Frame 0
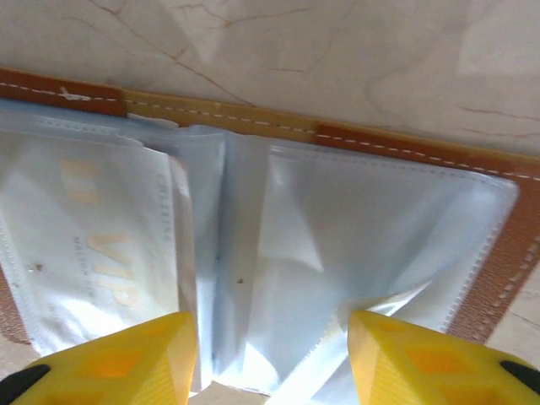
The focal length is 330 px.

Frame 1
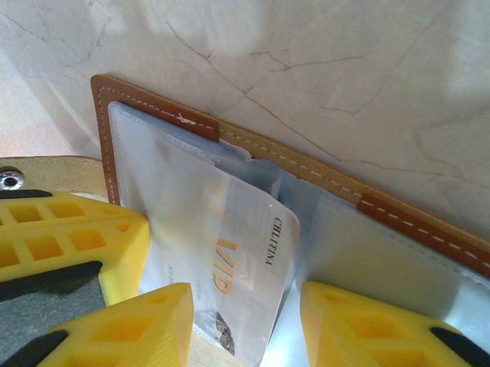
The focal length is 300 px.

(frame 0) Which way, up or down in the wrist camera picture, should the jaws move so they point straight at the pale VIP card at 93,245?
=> Nudge it up.
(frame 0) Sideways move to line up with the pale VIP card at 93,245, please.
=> Approximately 47 mm left.
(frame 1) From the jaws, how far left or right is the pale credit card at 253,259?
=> Something like 2 mm right.
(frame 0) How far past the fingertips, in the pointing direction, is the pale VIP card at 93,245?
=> 5 mm in the pointing direction.
